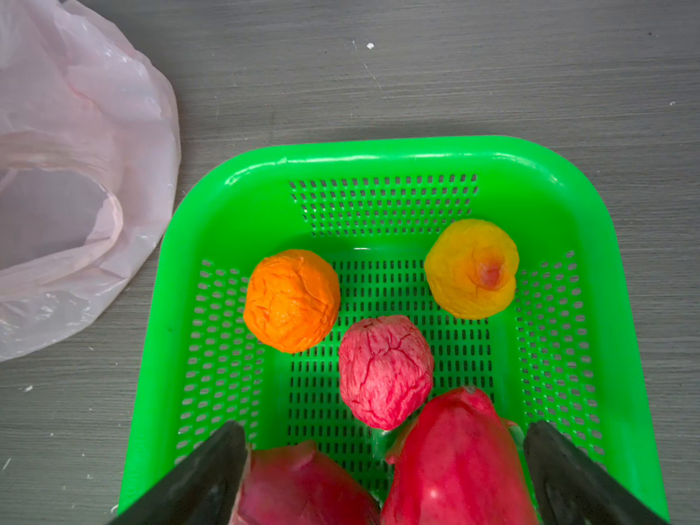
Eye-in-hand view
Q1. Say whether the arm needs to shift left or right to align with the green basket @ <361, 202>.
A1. That's left.

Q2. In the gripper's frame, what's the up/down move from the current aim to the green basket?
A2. Jog 3.0 cm up.

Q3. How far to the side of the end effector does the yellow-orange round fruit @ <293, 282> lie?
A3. Maybe 6.9 cm to the left.

